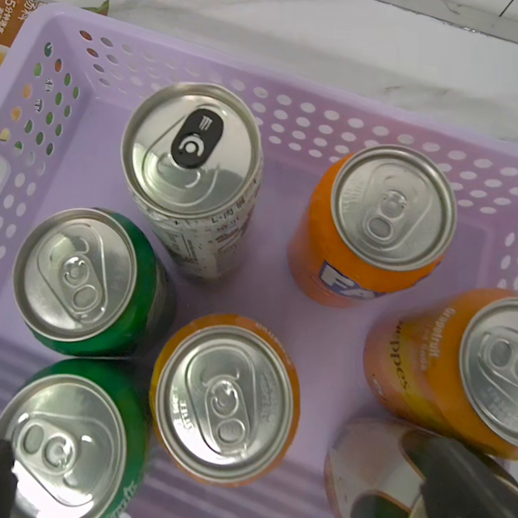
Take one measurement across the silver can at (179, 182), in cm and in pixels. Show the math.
True size ≈ 5.3 cm
Edge pixels: (126, 182), (261, 182)
Apparent size = 261 − 126 = 135 px
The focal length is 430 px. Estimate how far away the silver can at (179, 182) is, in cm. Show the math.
Depth = focal length × true size / apparent size = 430 × 5.3 / 135 = 16.9 cm
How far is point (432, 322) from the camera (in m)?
0.192
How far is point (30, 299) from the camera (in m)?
0.184
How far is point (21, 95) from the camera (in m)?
0.263
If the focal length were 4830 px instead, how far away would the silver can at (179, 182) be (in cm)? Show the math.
Depth = focal length × true size / apparent size = 4830 × 5.3 / 135 = 189.6 cm
